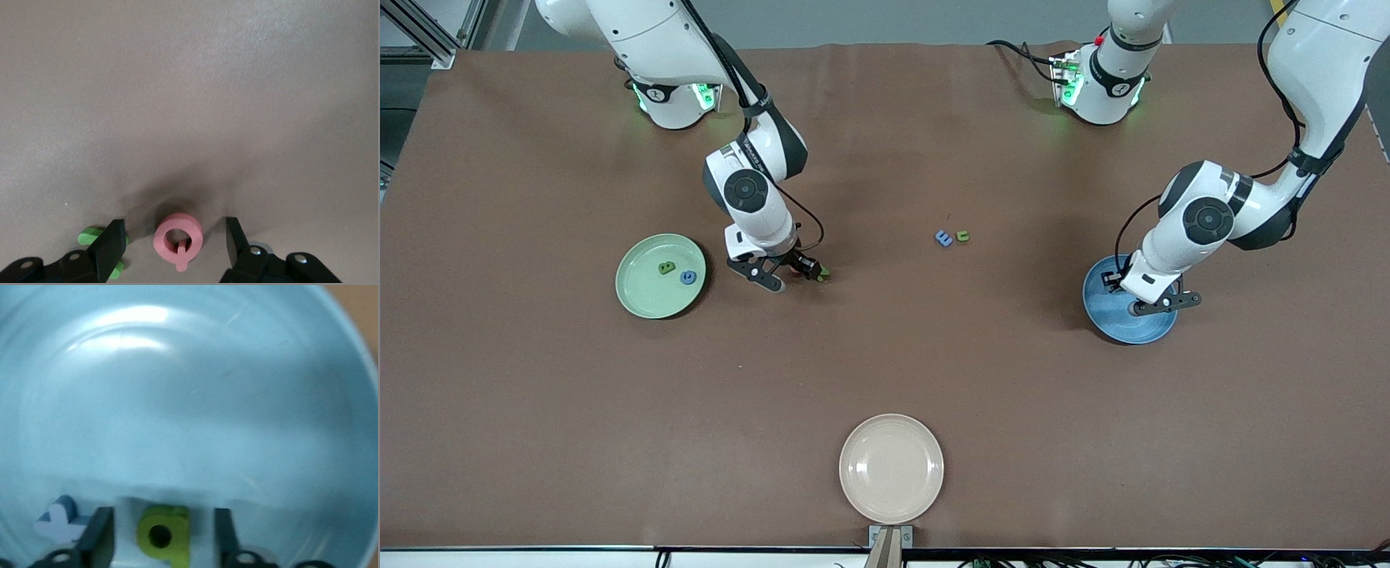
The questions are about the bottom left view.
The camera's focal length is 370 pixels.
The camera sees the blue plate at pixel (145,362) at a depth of 156mm.
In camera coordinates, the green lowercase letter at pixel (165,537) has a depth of 174mm.
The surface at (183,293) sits 146mm from the camera.
